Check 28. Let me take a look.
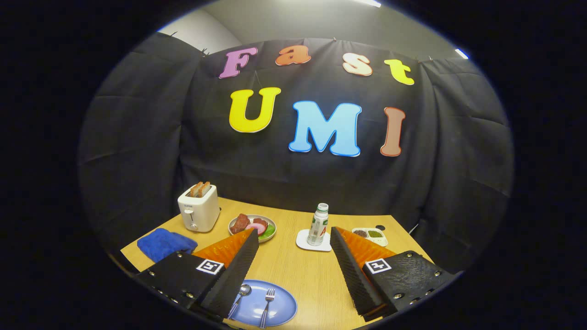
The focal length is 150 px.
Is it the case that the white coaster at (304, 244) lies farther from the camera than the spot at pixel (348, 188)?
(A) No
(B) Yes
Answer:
A
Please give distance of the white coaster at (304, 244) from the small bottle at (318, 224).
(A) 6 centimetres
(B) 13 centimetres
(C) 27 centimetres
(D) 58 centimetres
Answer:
B
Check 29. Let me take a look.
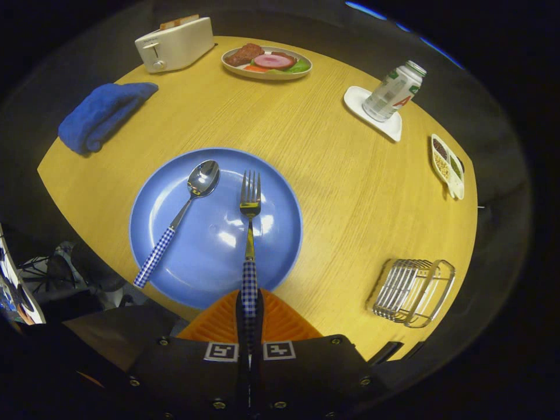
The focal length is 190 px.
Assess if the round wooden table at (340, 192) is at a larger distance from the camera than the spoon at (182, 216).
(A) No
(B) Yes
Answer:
B
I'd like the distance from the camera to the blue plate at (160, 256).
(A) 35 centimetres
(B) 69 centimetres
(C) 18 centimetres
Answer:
C
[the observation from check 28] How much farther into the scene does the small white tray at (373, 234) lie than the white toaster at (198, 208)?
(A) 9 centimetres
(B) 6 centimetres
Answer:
A
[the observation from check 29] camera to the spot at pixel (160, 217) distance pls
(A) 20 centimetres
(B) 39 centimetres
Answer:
A
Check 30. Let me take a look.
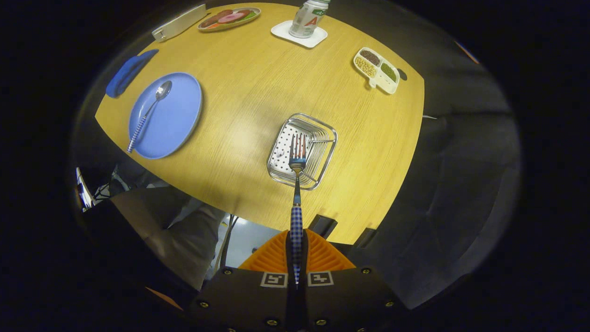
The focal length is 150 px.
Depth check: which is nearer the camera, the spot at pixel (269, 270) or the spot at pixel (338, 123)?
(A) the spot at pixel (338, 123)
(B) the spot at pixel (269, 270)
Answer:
B
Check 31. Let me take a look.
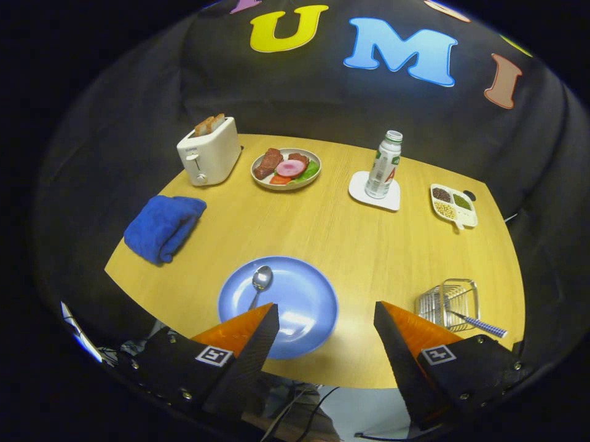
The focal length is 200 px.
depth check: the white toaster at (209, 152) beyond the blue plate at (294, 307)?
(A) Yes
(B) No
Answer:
A
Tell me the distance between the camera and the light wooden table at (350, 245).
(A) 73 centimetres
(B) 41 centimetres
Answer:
B
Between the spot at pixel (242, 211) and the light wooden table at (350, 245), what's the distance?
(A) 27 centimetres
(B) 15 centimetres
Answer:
A
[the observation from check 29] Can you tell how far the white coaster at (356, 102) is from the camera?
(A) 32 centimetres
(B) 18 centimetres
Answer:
A
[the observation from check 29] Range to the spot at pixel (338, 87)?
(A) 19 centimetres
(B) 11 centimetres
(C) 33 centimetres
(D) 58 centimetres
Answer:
C
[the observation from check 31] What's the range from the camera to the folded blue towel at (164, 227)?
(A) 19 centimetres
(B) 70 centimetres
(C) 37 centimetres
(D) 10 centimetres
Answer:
C
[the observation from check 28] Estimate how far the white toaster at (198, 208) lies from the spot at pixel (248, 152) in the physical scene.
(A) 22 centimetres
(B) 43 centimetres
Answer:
B
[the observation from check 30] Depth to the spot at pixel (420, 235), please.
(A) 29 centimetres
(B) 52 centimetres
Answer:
A
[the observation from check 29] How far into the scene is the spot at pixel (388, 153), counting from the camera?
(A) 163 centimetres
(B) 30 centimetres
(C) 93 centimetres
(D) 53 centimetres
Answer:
B
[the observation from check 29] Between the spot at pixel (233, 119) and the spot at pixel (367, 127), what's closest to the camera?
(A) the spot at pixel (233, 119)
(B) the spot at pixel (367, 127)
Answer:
A
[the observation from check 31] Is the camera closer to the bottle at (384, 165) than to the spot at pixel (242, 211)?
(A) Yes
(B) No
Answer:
A
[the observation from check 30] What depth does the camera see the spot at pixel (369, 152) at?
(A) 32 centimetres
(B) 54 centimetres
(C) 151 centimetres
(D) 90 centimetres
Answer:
A
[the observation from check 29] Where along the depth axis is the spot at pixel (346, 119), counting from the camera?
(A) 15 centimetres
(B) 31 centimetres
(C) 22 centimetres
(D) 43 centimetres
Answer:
B
